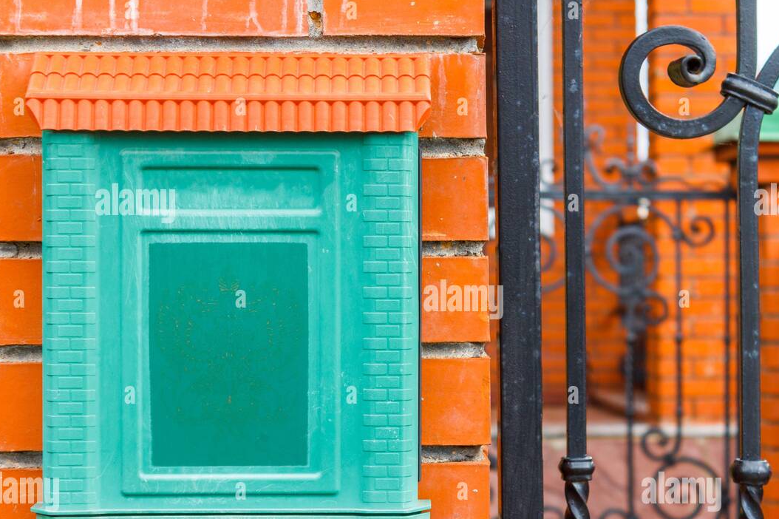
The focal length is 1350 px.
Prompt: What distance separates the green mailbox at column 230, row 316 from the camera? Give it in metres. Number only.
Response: 1.000

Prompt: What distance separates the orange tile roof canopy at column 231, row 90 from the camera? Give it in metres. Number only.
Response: 0.993

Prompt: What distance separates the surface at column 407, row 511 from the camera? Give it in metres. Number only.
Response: 0.995

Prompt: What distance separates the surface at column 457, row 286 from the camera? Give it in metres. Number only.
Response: 1.047

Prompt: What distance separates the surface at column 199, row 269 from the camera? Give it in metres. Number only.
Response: 0.998

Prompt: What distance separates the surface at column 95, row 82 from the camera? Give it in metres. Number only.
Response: 0.993

